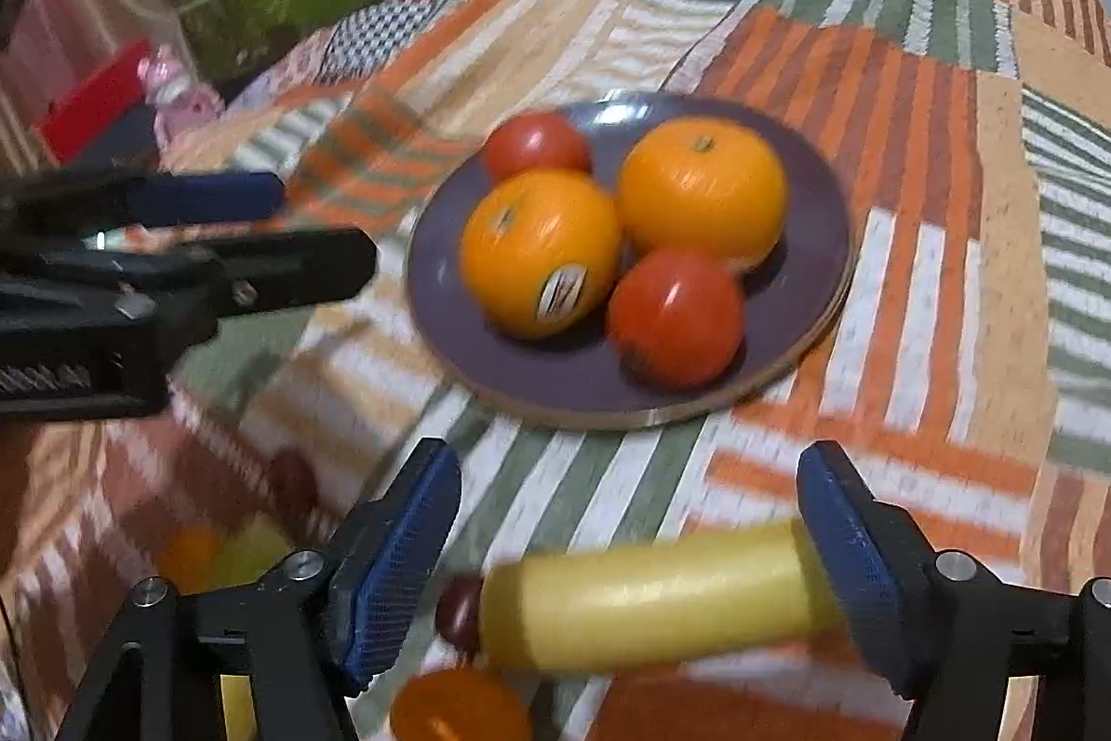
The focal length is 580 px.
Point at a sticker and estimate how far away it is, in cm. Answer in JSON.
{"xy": [561, 289], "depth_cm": 19.7}
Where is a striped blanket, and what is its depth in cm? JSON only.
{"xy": [1032, 373], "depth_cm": 17.8}
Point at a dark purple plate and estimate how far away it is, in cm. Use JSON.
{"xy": [572, 382], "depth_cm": 20.6}
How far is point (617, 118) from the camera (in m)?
0.291
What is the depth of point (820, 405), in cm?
18.6
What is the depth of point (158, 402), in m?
0.071
